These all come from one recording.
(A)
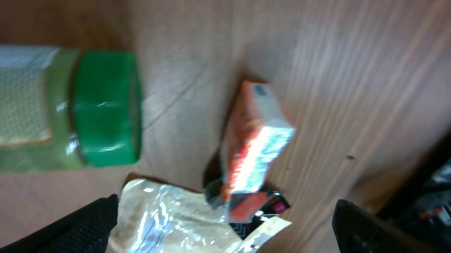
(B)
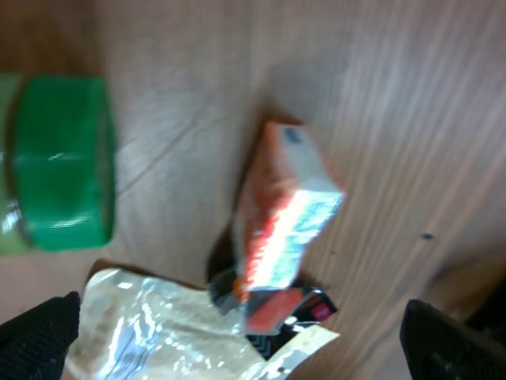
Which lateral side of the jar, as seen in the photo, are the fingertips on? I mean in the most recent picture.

right

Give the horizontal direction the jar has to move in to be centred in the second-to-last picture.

right

